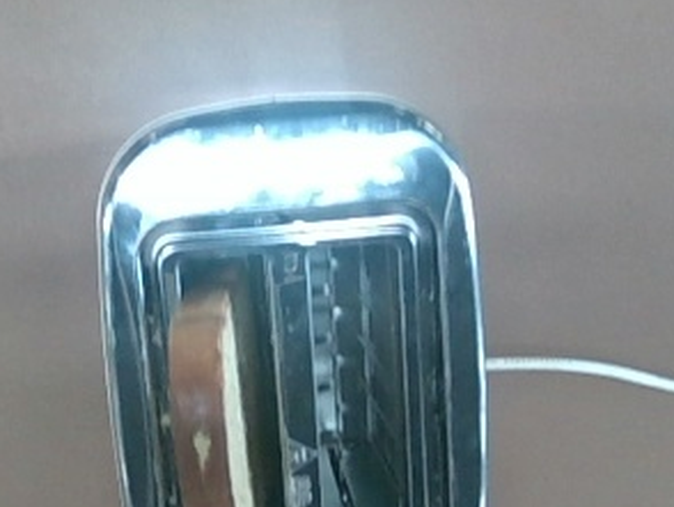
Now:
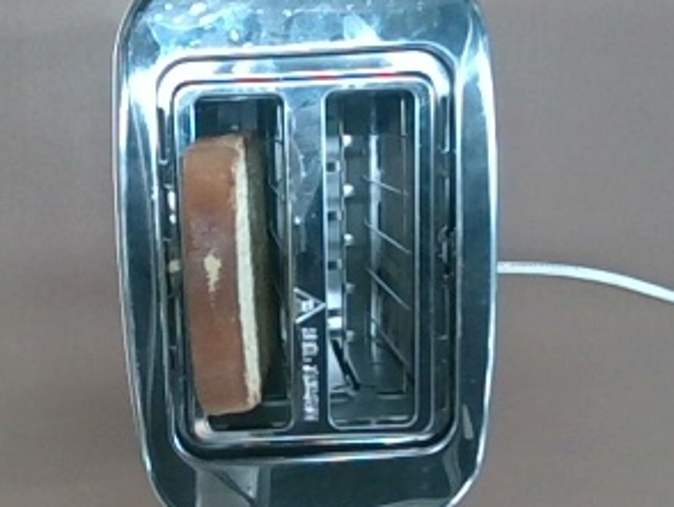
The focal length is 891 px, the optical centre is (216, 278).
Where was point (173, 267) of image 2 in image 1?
[164, 421]
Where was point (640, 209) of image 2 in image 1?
[632, 301]
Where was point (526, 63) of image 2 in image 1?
[510, 162]
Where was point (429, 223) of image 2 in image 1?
[417, 368]
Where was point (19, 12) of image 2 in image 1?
[5, 134]
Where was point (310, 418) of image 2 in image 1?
out of view
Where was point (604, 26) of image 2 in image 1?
[586, 123]
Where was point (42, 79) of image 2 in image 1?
[30, 198]
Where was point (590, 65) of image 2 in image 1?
[574, 162]
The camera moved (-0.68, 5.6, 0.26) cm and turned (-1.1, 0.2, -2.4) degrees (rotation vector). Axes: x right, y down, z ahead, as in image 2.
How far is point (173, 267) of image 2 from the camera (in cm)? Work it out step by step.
Same point in image 1: (164, 421)
Lens distortion: small
Without the rotation = (164, 421) rotated by (1.1, -0.2, 2.4) degrees = (155, 401)
Disparity in y = 401 - 267 = 134 px
Pixels from centre = 401 - 278 = 123 px
Depth = (focal length * move down - pixels from centre * move ahead) / disparity = (891 * 5.6 - 123 * 0.26) / 134 = (4989.6 - 31.98) / 134 = 4957.62 / 134 = 37.0 cm
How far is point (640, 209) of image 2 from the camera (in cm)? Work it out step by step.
Same point in image 1: (632, 301)
Lens distortion: small
Without the rotation = (632, 301) rotated by (1.1, -0.2, 2.4) degrees = (627, 301)
Disparity in y = 301 - 209 = 92 px
Pixels from centre = 301 - 278 = 23 px
Depth = (focal length * move down - pixels from centre * move ahead) / disparity = (891 * 5.6 - 23 * 0.26) / 92 = (4989.6 - 5.98) / 92 = 4983.62 / 92 = 54.2 cm
